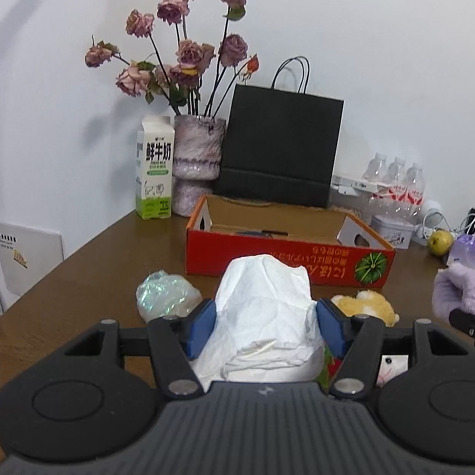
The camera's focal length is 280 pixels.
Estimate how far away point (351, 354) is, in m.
0.075
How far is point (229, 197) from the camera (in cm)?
66.3
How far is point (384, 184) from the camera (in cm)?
63.6
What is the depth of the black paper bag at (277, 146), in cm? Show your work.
Actual span ≈ 25.7 cm
Endpoints: (225, 138), (334, 156)
Span in the image = √((334 − 225)² + (156 − 138)²) = 110 px
Distance from the camera = focal length × actual span / span in the image = 280 × 25.7 / 110 = 65.4 cm
